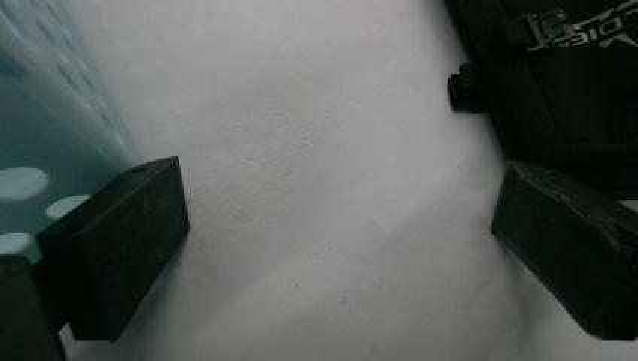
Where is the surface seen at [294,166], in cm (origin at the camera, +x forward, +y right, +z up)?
(10.5, -0.8, 0.5)

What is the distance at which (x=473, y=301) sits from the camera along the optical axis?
90 millimetres

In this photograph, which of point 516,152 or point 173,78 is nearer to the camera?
point 516,152

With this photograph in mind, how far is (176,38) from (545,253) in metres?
0.138

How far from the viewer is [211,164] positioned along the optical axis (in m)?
0.105

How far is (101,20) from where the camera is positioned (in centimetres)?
12.9

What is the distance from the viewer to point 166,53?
0.404ft

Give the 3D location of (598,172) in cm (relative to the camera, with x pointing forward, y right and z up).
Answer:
(8.5, 7.4, 0.2)

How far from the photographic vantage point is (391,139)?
4.35 inches

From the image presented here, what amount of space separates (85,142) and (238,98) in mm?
56

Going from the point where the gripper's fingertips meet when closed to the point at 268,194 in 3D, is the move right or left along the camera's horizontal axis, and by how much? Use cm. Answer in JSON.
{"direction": "left", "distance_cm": 2.5}

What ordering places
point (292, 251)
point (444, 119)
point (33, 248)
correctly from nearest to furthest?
point (33, 248) → point (292, 251) → point (444, 119)

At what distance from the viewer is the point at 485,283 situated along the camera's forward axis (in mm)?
92

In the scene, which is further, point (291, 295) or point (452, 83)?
point (452, 83)

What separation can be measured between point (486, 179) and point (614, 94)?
0.129ft

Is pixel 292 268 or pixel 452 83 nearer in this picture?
pixel 292 268

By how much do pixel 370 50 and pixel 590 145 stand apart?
3.07 inches

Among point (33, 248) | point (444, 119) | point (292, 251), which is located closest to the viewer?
point (33, 248)

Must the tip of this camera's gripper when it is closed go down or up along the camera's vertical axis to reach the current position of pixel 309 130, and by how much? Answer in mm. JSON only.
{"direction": "up", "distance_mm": 19}

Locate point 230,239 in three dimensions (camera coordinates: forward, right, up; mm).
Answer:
(95, -26, -17)

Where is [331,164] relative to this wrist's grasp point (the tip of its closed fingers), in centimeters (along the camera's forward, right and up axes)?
(-0.6, -0.6, 0.7)

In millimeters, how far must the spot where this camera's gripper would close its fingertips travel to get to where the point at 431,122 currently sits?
37

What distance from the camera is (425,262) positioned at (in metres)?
0.094

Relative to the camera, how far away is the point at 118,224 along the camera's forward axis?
6.2 centimetres

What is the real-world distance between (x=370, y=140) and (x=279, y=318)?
6.2 centimetres

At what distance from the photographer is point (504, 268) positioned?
9.4 centimetres

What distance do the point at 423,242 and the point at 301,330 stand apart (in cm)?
4.2
